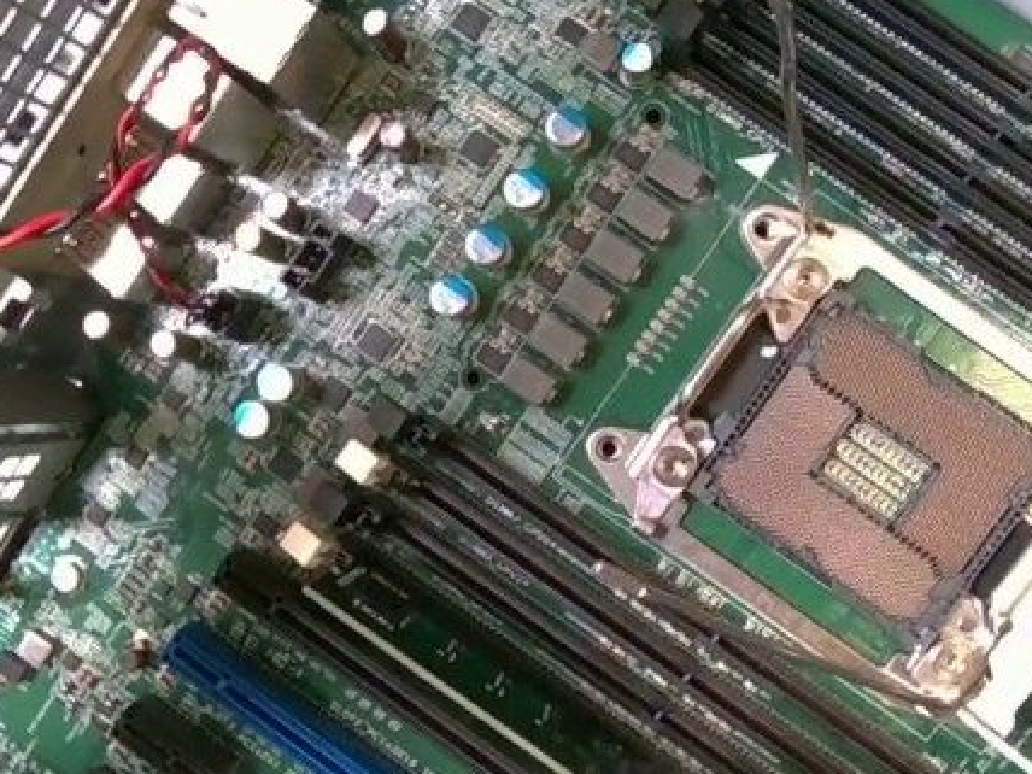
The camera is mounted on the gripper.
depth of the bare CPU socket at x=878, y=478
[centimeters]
19.6 cm
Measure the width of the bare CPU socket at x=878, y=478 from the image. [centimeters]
5.9 cm
